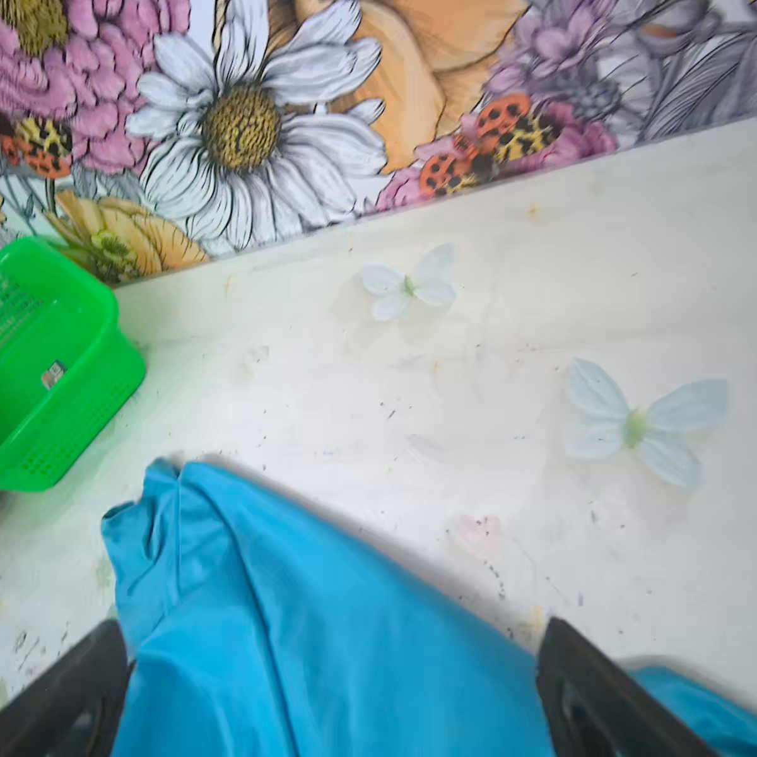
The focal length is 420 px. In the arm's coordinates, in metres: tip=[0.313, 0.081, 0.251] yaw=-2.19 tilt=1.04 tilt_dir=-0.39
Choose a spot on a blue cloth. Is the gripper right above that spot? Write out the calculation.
Blue cloth: at (299, 650)
Spot straight below the gripper: (447, 658)
Offset right in the image ≈ -0.106 m
Offset up in the image ≈ 0.006 m
Image right, in the arm's axes = (cos(yaw), sin(yaw)) = (cos(-2.19), sin(-2.19)) = (-0.580, -0.814)
Image up, in the arm's axes = (-sin(yaw), cos(yaw)) = (0.814, -0.580)
Move = offset right × image right + offset up × image up = -0.106 × (-0.580, -0.814) + 0.006 × (0.814, -0.580) = (0.066, 0.083) m
Target = tip + move = (0.313, 0.081) + (0.066, 0.083) = (0.379, 0.164) m
Length of the move = √(0.066² + 0.083²) = 0.106 m
Lined up (within 0.02 m)? 0.106 ≥ 0.02, so no
